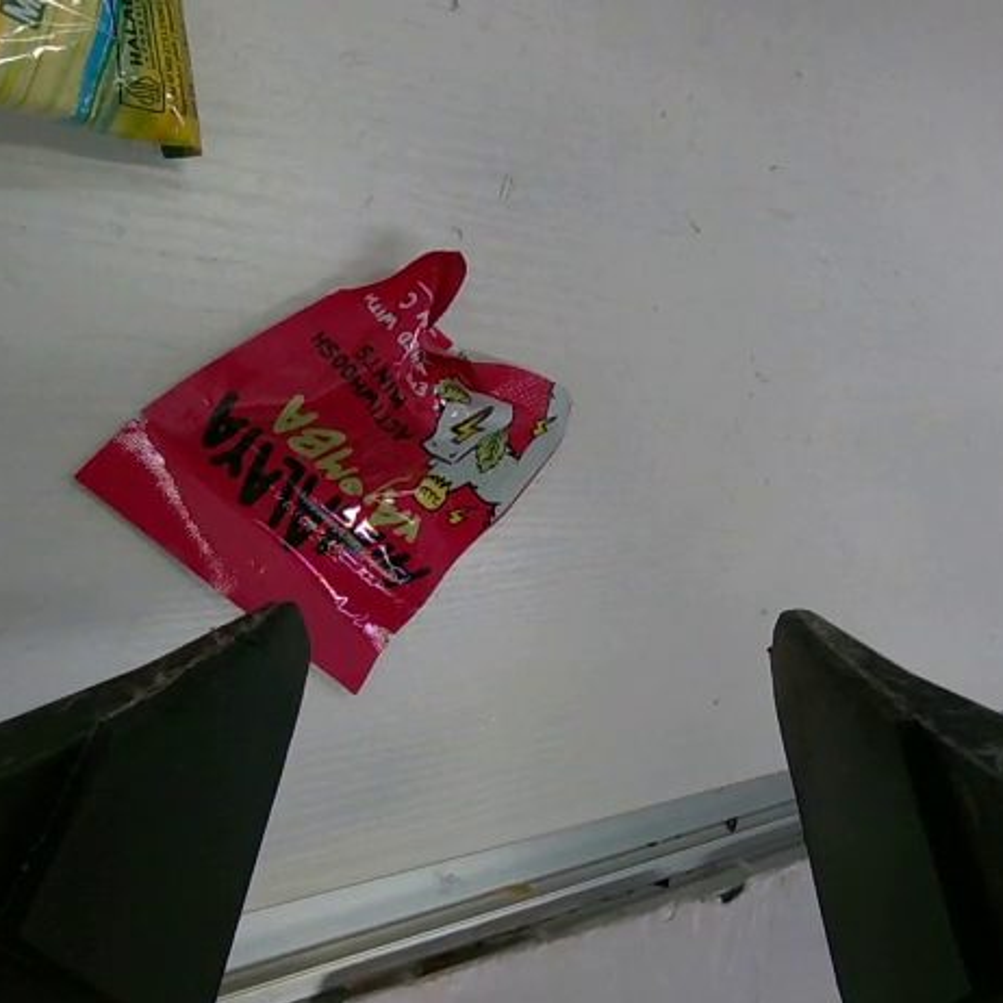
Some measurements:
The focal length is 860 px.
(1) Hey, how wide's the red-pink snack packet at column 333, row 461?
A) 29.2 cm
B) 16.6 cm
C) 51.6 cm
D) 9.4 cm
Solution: D
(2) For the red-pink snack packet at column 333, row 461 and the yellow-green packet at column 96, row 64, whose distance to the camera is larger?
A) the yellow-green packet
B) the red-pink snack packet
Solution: B
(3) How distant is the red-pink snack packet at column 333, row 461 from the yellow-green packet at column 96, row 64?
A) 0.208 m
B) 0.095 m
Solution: B
